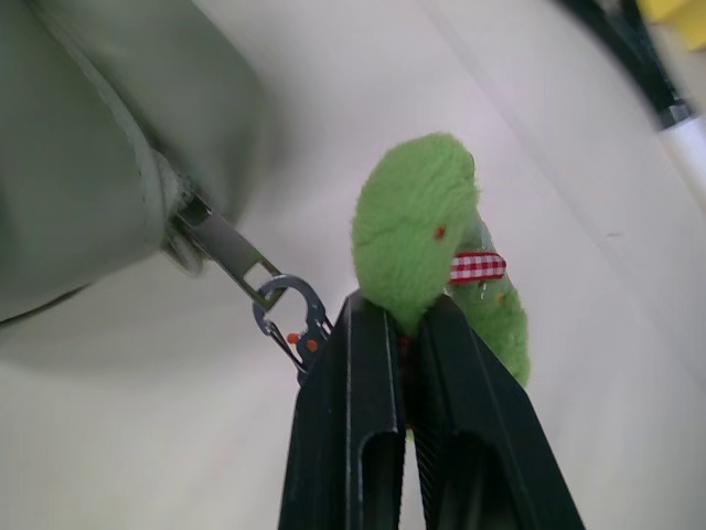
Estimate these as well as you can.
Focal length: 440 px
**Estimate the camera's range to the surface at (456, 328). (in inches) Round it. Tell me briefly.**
The surface at (456, 328) is at a depth of 3 in.

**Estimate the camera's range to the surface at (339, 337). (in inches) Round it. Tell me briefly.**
The surface at (339, 337) is at a depth of 3 in.

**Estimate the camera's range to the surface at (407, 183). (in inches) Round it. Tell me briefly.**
The surface at (407, 183) is at a depth of 3 in.

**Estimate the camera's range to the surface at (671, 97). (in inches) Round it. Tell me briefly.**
The surface at (671, 97) is at a depth of 16 in.

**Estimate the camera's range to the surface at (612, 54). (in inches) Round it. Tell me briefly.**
The surface at (612, 54) is at a depth of 16 in.

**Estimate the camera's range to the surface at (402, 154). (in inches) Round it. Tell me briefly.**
The surface at (402, 154) is at a depth of 3 in.

